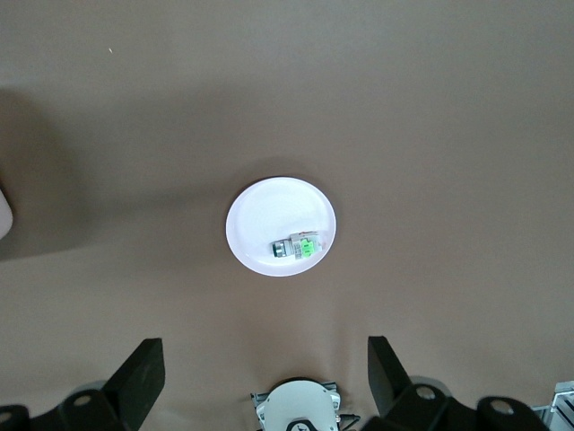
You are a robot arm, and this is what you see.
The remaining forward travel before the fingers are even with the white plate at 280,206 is 0.420 metres.
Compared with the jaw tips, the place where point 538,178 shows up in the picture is higher.
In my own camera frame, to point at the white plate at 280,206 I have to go up.
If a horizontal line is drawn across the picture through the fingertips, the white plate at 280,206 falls above it.
